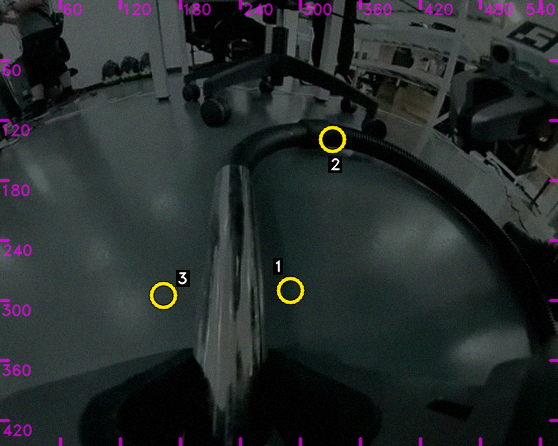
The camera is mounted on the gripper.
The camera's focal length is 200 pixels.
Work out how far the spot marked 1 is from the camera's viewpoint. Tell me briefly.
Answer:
About 5.9 in.
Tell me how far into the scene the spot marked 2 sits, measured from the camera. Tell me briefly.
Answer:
12.9 in.
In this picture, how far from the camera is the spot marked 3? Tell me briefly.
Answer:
4.9 in.
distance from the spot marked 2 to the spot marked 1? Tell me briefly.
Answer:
Straight line: 10.7 in.
